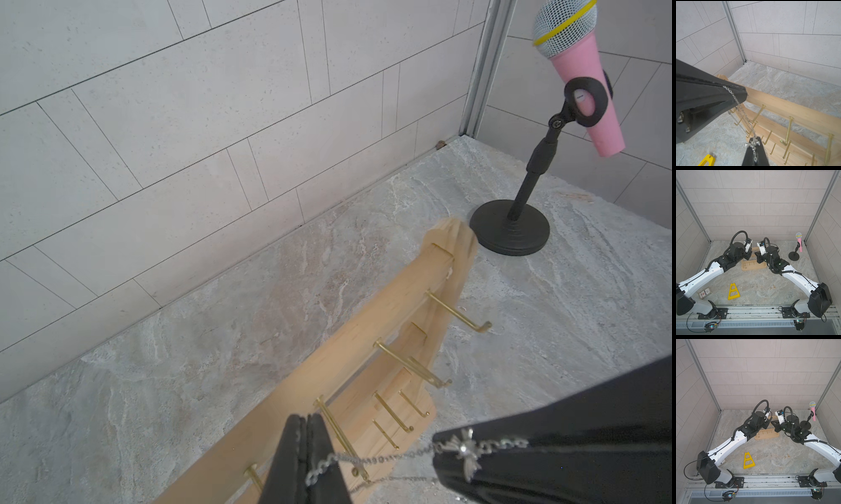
[INFO] the point at [144, 227] distance from viewpoint: 41.9 cm
[INFO] nearer item, the top bar located at [352, 335] vs the point at [460, 99]: the top bar located at [352, 335]
[INFO] viewer distance to the small pendant located at [463, 449]: 9.0 cm
[INFO] larger camera distance the point at [133, 226] or the point at [414, 19]: the point at [414, 19]
